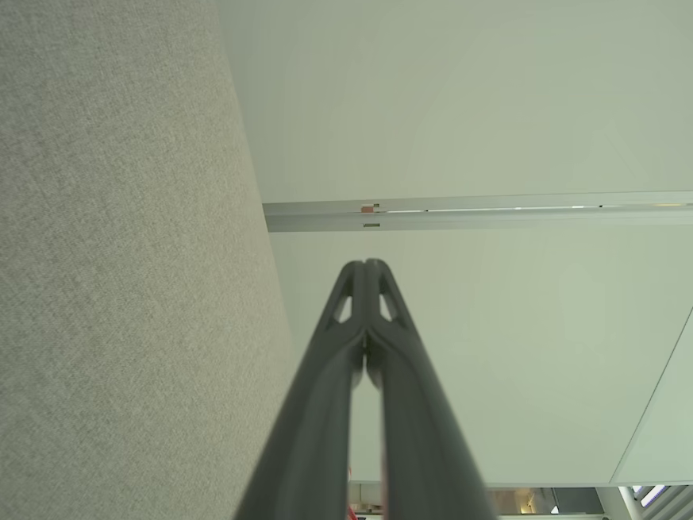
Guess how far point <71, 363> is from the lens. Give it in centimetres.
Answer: approx. 18.3 cm
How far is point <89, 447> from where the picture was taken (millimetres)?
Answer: approx. 195 mm
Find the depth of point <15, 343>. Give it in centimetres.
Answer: approx. 15.6 cm
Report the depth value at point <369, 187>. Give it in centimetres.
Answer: approx. 75.1 cm
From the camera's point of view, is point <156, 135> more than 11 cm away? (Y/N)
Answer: Y
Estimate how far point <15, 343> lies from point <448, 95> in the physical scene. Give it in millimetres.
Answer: approx. 661 mm
